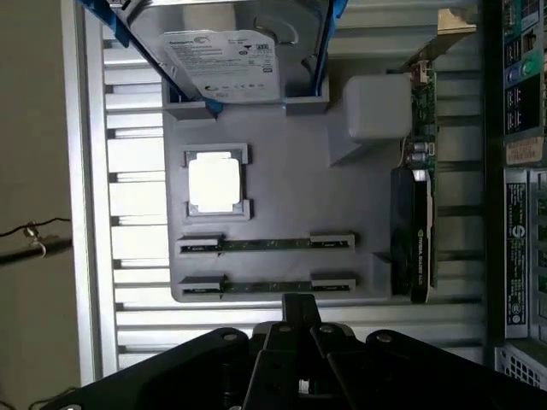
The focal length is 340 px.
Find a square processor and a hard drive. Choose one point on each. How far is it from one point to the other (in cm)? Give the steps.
Square processor: at (213, 182), depth ≈ 28.0 cm
Hard drive: at (226, 65), depth ≈ 20.8 cm
Offset across the image ≈ 7.0 cm
Depth offset = 28.0 − 20.8 = 7.2 cm
Distance = √(offset across the image² + depth offset²) = √(7.0² + 7.2²) = 10.0 cm
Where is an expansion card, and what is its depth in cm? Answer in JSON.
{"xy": [415, 226], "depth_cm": 21.8}
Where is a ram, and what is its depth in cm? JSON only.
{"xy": [265, 285], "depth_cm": 28.9}
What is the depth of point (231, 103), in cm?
28.9
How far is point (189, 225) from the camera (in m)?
0.29
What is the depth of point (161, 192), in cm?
30.3
